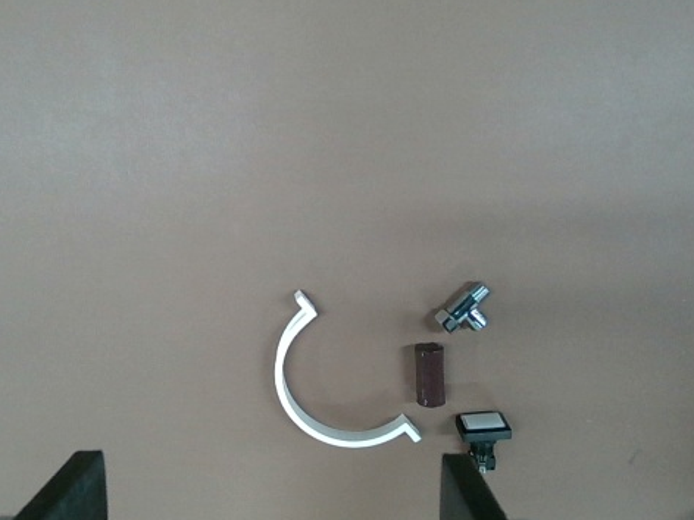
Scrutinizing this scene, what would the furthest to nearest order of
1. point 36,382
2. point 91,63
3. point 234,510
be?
point 234,510, point 36,382, point 91,63

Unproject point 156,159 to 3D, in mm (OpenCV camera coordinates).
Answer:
(-188, -99, 552)

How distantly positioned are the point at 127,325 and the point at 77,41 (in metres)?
0.283

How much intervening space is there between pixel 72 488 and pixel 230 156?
0.462 metres

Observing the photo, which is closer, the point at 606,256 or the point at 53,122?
the point at 53,122

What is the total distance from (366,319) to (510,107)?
0.253m

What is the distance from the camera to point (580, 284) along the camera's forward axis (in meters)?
0.602

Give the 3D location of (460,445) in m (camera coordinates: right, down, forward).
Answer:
(0.123, 0.202, 0.622)

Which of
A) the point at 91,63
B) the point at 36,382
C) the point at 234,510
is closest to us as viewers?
the point at 91,63

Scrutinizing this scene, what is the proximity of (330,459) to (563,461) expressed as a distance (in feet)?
0.840

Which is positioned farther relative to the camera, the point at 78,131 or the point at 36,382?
the point at 36,382

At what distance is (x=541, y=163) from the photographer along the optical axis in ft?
1.901

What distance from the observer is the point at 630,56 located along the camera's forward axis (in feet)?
1.866

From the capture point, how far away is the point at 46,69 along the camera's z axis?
0.532m

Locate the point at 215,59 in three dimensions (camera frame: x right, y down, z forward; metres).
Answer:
(-0.126, -0.192, 0.542)

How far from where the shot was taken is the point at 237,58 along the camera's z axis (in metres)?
0.543

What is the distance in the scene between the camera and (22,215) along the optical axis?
0.552 meters

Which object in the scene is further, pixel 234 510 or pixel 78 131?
pixel 234 510

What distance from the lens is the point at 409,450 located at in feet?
2.030

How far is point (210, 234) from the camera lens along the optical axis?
568mm

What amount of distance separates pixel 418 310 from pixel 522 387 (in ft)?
0.466

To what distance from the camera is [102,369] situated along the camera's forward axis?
1.910 ft

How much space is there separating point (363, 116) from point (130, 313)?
1.016 feet
